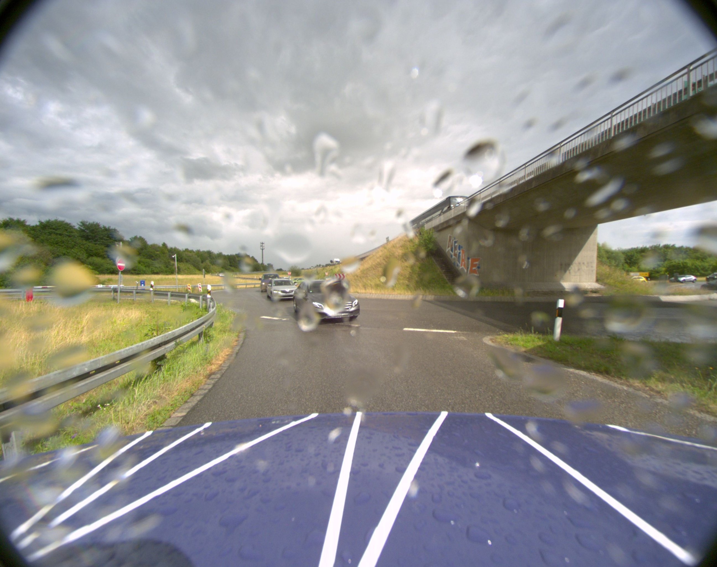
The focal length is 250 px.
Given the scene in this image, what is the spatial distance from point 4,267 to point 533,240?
57.7 m

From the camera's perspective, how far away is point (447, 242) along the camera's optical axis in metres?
23.9

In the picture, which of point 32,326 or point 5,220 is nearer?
point 32,326

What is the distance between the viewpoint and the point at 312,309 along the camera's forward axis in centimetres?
858

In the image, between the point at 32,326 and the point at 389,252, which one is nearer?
the point at 32,326

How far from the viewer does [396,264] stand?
23.7m

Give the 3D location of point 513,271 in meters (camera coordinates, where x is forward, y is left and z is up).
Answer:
(20.56, -12.57, 1.20)

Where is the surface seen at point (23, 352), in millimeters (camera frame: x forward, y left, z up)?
(6277, 8393, -1638)

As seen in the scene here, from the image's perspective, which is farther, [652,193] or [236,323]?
[652,193]

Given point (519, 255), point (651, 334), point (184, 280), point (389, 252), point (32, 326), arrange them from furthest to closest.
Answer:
point (184, 280)
point (389, 252)
point (519, 255)
point (32, 326)
point (651, 334)

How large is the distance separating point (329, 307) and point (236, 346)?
10.1 feet

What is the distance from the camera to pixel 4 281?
96.3 ft

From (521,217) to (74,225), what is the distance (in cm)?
11768

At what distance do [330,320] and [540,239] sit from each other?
2047 centimetres

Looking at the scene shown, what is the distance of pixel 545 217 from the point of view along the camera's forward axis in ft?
51.5

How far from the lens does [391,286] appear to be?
20.9m

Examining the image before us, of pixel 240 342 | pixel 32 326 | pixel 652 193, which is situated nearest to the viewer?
pixel 240 342

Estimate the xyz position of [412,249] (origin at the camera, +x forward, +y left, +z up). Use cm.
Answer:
(2502, -524, 364)

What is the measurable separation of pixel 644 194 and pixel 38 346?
22340 millimetres

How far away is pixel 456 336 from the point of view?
24.1 ft

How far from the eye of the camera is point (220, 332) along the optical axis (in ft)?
25.8

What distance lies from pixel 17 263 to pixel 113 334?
138 feet

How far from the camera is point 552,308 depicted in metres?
12.2
